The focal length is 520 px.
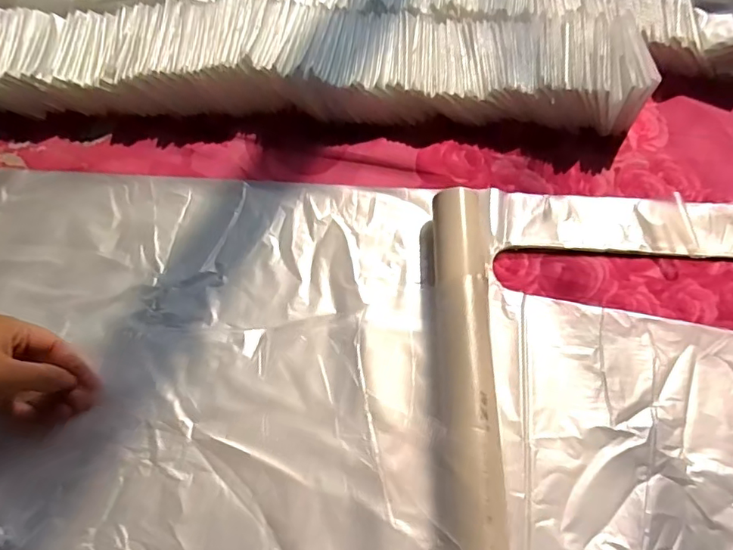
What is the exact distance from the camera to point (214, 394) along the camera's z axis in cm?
38.9

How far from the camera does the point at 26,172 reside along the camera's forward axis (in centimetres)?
47.0

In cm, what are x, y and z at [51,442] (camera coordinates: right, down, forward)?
(-22.8, 12.3, 37.6)

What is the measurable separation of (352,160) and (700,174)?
1.038ft

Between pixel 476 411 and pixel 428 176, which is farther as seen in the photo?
pixel 428 176

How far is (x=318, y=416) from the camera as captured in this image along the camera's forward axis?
37.9 centimetres

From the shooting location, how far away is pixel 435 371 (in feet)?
1.242

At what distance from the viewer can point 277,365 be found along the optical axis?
0.393m

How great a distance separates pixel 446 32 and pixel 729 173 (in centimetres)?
28.8

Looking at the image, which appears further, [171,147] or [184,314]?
[171,147]

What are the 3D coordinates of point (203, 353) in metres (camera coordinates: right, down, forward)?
(-0.126, 0.062, 0.401)

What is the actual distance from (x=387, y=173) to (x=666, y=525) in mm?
351

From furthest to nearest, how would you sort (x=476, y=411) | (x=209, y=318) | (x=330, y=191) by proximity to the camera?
1. (x=330, y=191)
2. (x=209, y=318)
3. (x=476, y=411)

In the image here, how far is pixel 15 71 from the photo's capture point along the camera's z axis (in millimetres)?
462

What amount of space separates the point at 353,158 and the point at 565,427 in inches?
11.45

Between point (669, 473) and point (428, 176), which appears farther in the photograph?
point (428, 176)

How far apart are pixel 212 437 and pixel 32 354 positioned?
0.455ft

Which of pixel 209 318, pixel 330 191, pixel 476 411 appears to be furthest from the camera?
pixel 330 191

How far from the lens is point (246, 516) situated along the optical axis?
0.353 meters

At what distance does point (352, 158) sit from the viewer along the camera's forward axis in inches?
18.93

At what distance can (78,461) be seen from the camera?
372mm

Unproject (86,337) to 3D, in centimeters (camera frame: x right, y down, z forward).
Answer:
(-21.6, 4.9, 40.3)

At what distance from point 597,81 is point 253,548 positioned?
45.6 cm
